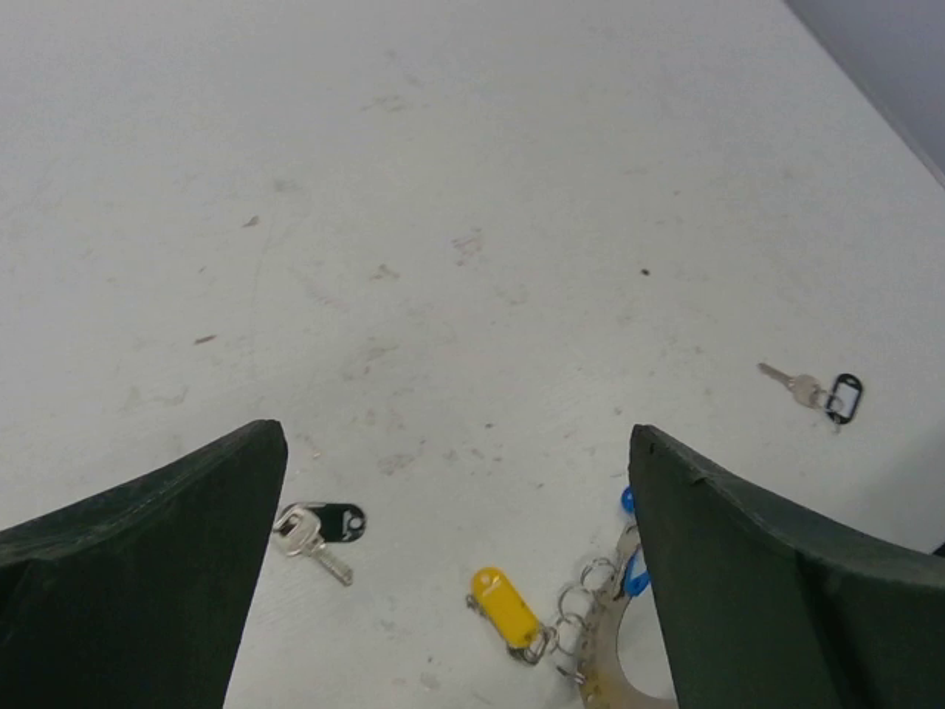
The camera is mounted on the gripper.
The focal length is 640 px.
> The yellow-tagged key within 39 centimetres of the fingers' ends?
yep
